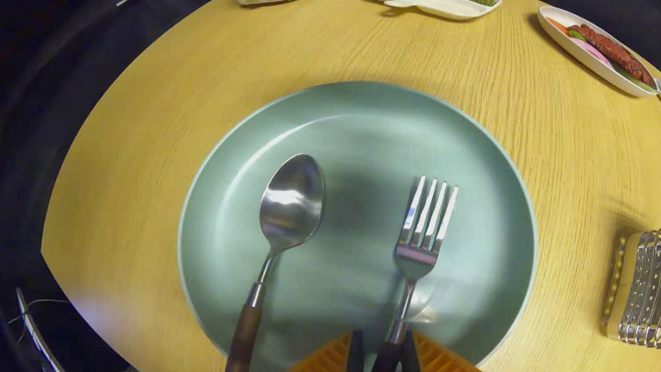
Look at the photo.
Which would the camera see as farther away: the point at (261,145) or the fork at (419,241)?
The point at (261,145).
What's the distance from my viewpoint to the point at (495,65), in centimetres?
Somewhere near 21 cm.
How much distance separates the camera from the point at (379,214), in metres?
It's 0.16 m away.
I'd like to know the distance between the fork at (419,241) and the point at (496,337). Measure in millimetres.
Approximately 78 mm.
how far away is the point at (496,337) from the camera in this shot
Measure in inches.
4 in or so.
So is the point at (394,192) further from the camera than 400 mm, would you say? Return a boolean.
false
